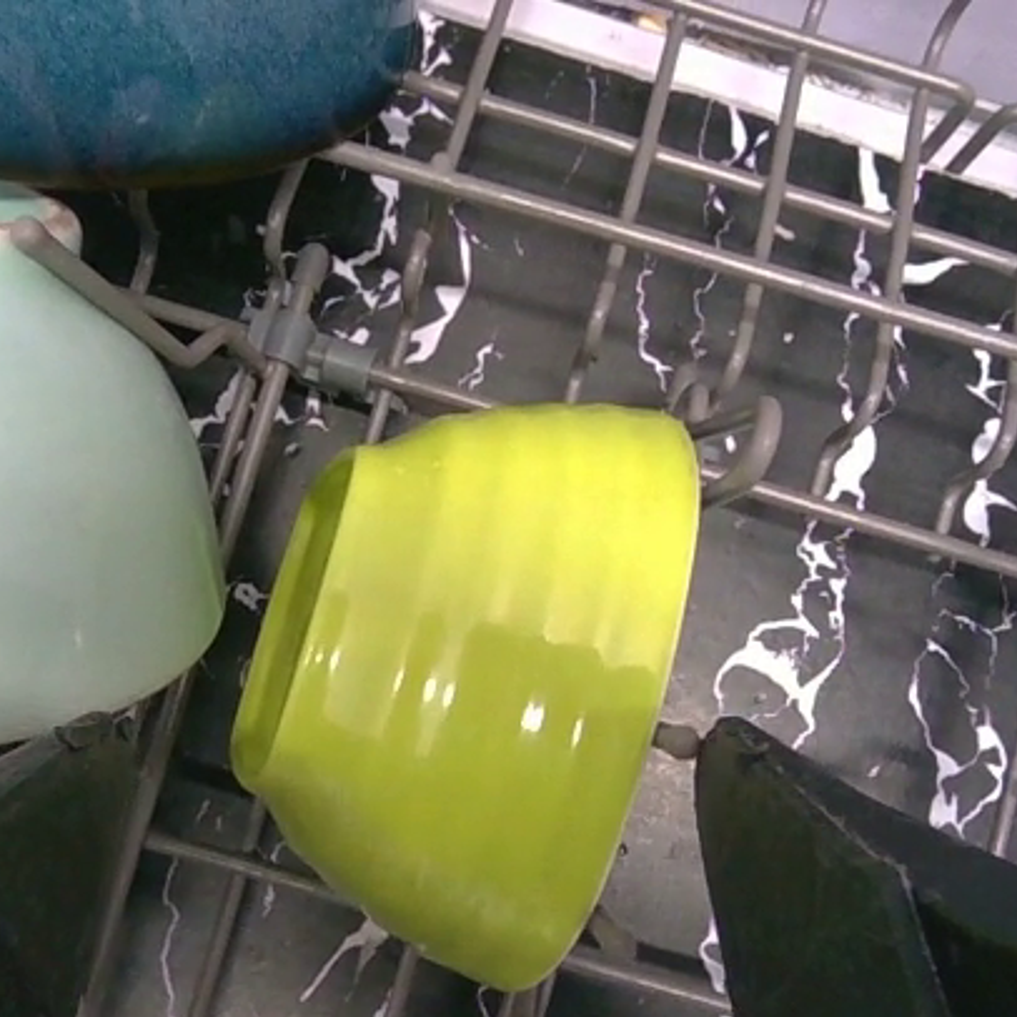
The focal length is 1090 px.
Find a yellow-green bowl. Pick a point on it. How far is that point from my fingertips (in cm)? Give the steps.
Where the fingertips would meet: pixel (405, 741), depth: about 14.9 cm
Yellow-green bowl: pixel (464, 650), depth: about 15.6 cm
Ahead = object depth - fingertip depth = 15.6 - 14.9 = 0.7 cm
Right of the fingertips: about 0.8 cm
Down from the fingertips: about -1.2 cm
Straight-line distance = sqrt(ahead^2 + right^2 + down^2) = sqrt(0.7^2 + 0.8^2 + (-1.2)^2) = 1.6 cm
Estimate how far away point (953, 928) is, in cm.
7.5
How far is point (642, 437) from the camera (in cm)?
16.7
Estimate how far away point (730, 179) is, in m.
0.247
